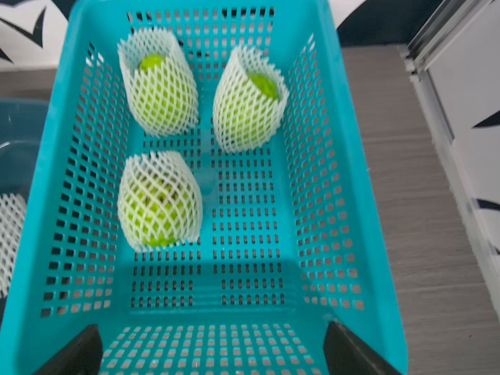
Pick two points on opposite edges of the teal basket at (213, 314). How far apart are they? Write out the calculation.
Real size ≈ 26.0 cm
Edge pixels: (30, 198), (373, 198)
Size in pixels = 373 − 30 = 343 px
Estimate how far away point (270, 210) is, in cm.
27.7
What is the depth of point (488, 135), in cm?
30.6
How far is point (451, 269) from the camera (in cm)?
25.9
